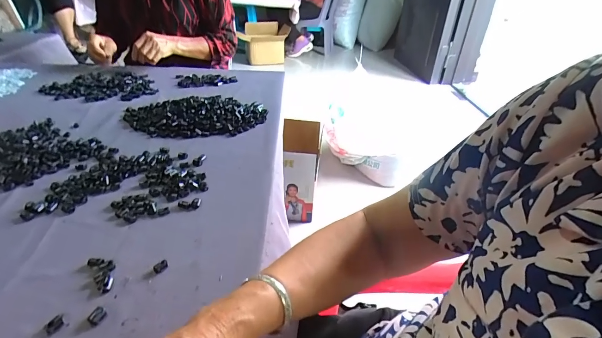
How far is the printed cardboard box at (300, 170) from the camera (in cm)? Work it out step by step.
Endpoints: (302, 120), (302, 222)
True span ≈ 37.9 cm
Span in the image = 222 − 120 = 102 px
Focal length ≈ 320 px
Depth = focal length × true span / span in the image = 320 × 37.9 / 102 = 118.9 cm
